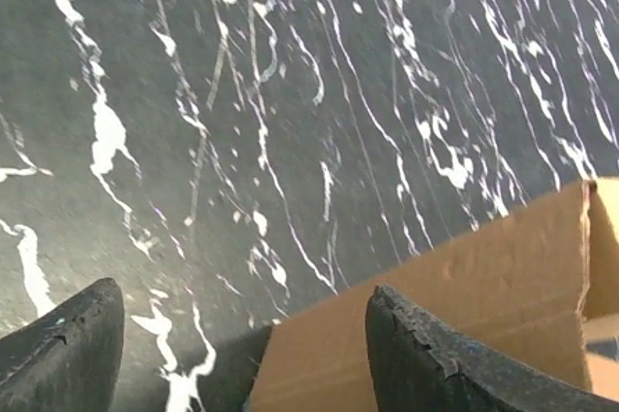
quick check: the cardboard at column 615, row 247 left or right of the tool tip right
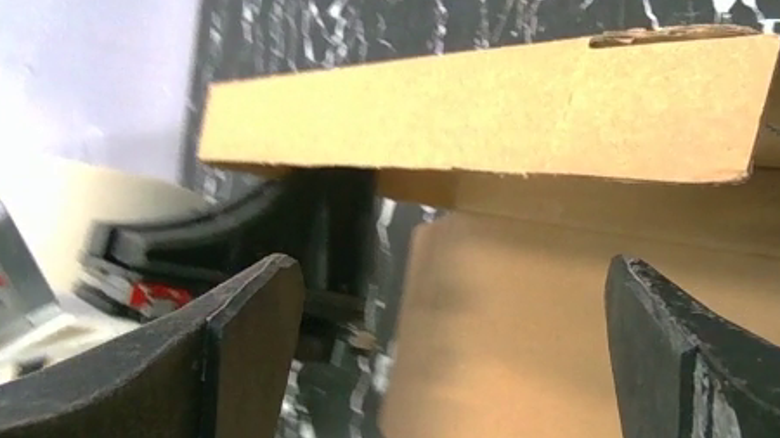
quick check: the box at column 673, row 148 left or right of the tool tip right
